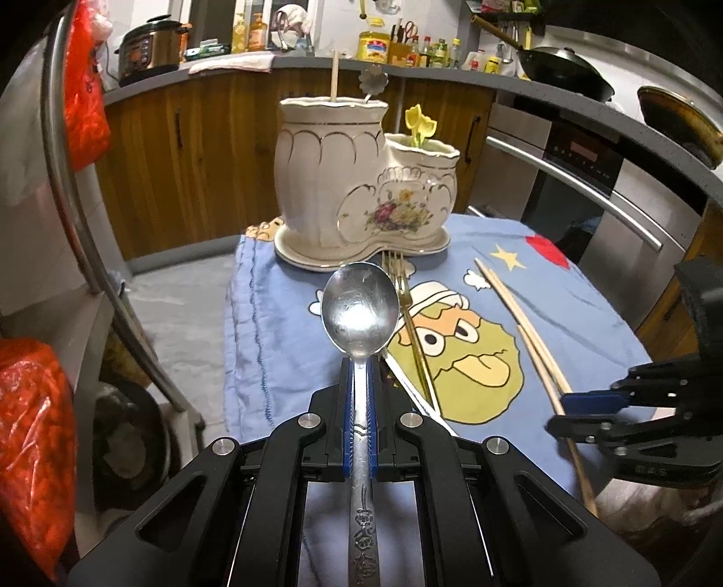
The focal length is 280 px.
| depth to the blue cloth seen at (x=270, y=325) | 7.8 in |
| camera depth of the surface at (x=455, y=243) | 12.5 in |
| deeper object, the silver spoon seen at (x=360, y=311) vs the ceramic holder seen at (x=361, y=180) | the ceramic holder |
| depth offset the surface at (x=582, y=293) relative to the surface at (x=545, y=451) | 5.7 in |
| distance the silver spoon seen at (x=360, y=311) to the ceramic holder seen at (x=361, y=180) | 4.2 in |
| depth to the surface at (x=484, y=278) | 11.1 in |
| the surface at (x=290, y=272) depth (from camera) | 9.8 in |
| closest to lens, the surface at (x=373, y=169) or the surface at (x=132, y=205) | the surface at (x=373, y=169) |
